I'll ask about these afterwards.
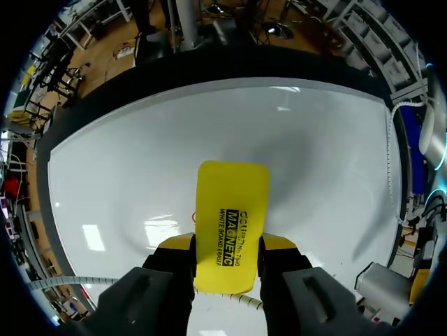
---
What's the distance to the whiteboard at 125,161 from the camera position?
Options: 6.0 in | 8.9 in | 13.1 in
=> 6.0 in
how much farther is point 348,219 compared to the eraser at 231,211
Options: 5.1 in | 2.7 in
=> 2.7 in
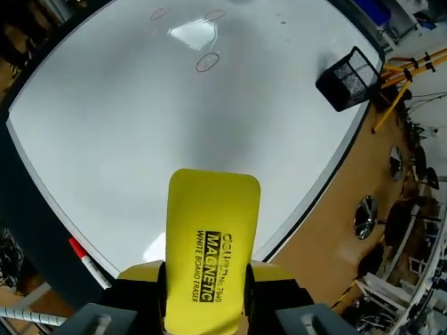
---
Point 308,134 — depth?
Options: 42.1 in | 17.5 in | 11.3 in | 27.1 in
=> 11.3 in
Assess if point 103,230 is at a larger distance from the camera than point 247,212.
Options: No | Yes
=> Yes
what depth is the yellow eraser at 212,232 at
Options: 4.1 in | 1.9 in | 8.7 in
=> 4.1 in
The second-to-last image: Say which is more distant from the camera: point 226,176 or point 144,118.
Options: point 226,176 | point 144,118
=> point 144,118
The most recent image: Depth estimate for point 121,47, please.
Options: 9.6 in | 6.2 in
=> 9.6 in
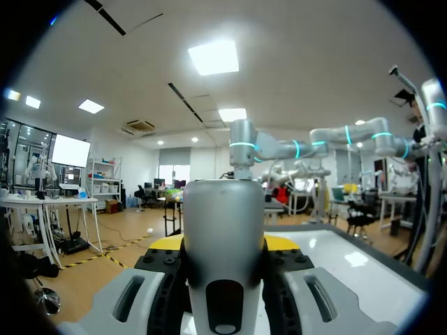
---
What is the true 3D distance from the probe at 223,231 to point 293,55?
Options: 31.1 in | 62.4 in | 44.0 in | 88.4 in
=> 88.4 in
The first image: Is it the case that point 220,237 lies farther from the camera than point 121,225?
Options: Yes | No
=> No
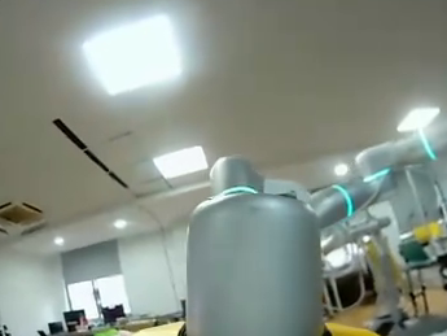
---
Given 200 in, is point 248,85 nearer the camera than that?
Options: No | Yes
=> Yes
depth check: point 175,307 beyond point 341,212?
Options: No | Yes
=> Yes
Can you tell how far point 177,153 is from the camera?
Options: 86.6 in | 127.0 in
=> 127.0 in
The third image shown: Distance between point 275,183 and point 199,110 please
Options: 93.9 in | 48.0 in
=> 93.9 in
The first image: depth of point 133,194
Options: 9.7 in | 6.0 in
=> 6.0 in
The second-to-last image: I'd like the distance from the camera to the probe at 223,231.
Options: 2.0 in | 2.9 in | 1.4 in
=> 2.9 in
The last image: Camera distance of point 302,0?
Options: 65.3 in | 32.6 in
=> 65.3 in
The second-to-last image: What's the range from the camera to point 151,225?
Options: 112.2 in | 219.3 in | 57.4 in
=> 112.2 in
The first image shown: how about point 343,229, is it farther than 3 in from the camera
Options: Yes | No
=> Yes
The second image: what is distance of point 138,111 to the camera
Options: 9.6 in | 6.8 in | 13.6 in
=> 9.6 in
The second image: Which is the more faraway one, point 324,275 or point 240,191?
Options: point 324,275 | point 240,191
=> point 324,275
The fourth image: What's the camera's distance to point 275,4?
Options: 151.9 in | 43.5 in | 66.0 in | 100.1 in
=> 66.0 in
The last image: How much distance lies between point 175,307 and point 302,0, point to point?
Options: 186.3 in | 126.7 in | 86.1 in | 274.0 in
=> 186.3 in
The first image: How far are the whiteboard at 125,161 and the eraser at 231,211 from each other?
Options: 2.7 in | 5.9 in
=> 5.9 in
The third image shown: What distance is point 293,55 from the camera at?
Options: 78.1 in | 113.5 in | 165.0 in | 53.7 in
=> 53.7 in
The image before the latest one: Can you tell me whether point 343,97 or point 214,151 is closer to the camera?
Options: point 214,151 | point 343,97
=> point 343,97
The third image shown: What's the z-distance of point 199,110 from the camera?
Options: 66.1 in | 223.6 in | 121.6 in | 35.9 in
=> 121.6 in
